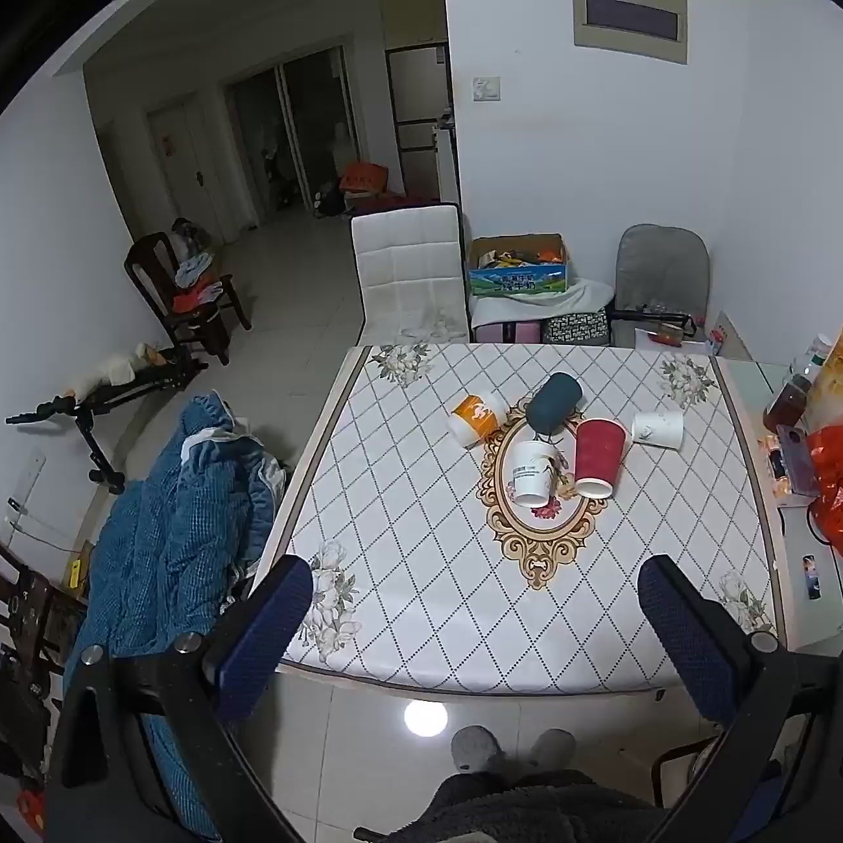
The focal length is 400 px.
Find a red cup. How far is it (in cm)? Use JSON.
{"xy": [598, 456], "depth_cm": 61.9}
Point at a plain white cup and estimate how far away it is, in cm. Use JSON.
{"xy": [659, 430], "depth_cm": 66.3}
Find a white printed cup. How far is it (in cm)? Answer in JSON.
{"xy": [534, 472], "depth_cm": 62.1}
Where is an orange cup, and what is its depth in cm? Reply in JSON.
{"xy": [477, 417], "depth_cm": 68.4}
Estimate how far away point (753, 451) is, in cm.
66.9
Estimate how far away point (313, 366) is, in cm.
208.6
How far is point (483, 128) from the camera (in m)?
1.08
